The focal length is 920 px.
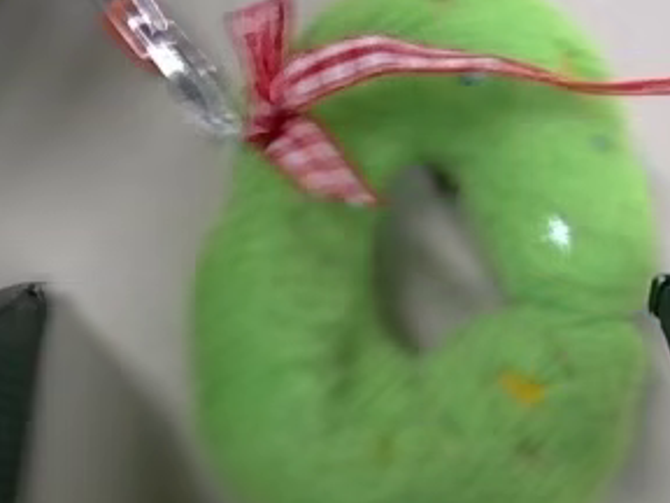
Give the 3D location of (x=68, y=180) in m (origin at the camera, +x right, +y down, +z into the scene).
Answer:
(-0.032, -0.008, 0.108)

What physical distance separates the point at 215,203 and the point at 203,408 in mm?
27

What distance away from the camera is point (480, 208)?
104 mm

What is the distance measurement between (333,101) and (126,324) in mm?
34

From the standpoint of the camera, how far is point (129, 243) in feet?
0.350

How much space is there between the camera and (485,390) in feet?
0.321

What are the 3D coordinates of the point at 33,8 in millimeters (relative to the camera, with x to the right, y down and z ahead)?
(-38, -31, 113)

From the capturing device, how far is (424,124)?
103 mm

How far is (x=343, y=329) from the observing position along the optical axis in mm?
97

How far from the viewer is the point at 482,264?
0.109 m

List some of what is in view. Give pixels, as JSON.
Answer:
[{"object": "green fuzzy ring tag", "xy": [436, 373]}]

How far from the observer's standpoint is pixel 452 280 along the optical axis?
10.8 cm

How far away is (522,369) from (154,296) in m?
0.042

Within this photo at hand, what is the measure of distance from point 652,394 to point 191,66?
7.1 cm

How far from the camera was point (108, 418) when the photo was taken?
98 mm
